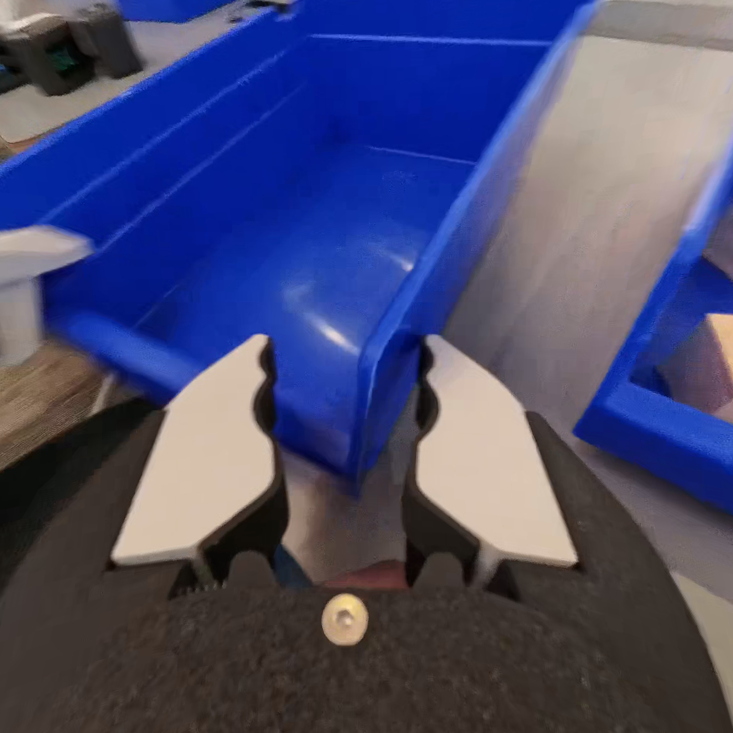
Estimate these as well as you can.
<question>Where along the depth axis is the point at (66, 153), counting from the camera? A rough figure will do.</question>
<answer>18 centimeters.</answer>
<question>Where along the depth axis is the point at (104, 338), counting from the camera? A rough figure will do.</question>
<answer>17 centimeters.</answer>
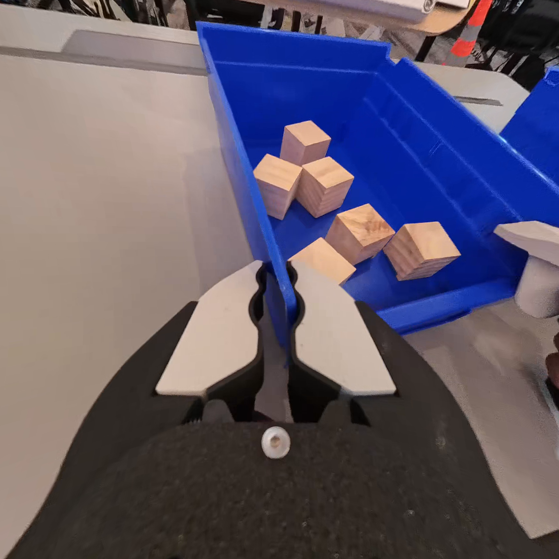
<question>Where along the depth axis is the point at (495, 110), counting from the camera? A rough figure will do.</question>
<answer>48 centimeters.</answer>
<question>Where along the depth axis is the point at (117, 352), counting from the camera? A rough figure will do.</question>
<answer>17 centimeters.</answer>
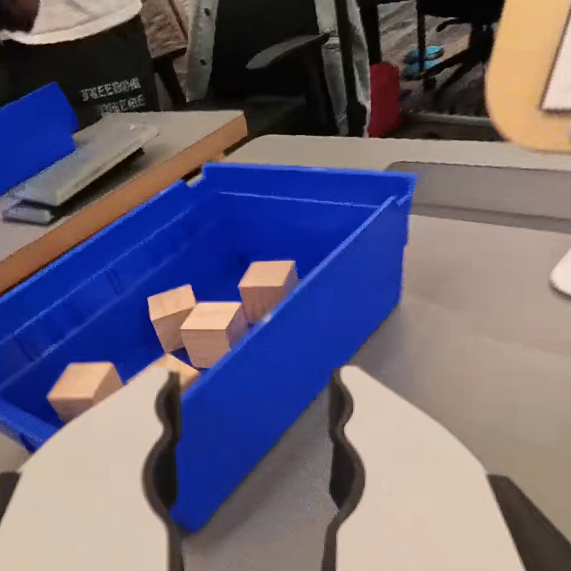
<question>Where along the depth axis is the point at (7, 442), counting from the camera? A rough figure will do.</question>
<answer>41 centimeters.</answer>
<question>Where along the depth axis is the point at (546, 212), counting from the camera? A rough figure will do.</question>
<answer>55 centimeters.</answer>
